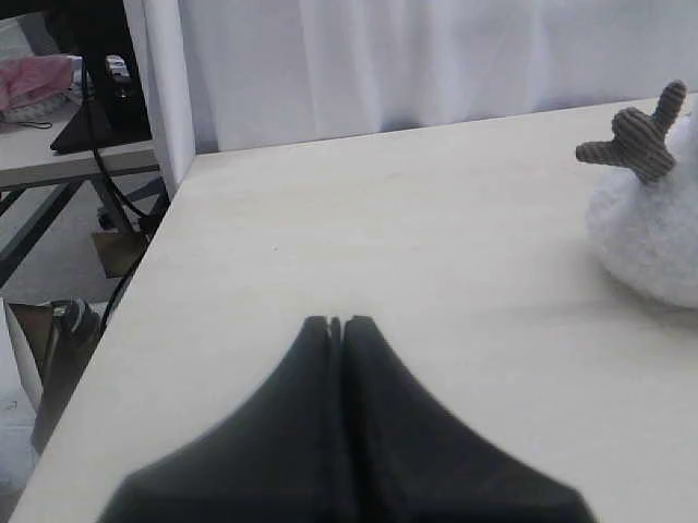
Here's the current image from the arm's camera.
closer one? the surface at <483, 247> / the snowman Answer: snowman
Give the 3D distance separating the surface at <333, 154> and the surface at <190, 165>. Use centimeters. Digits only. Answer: 18.1
